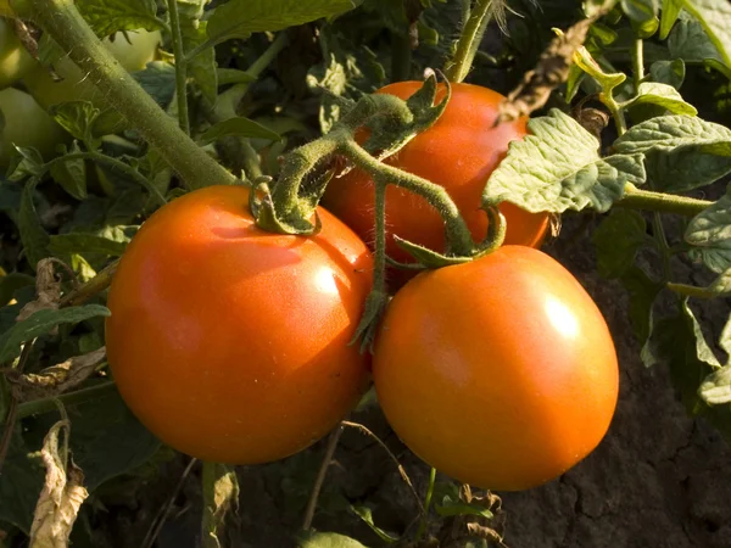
The span of the green leaf at (561, 169) from edge to edge is 2.7 centimetres.
Physically, the tomato cluster at (303, 306) is about 13.2 centimetres in length.
The span of the tomato at (238, 328) from edge to edge is 7.6 centimetres.
The depth of the tomato cluster at (303, 306) is 36.2 centimetres.
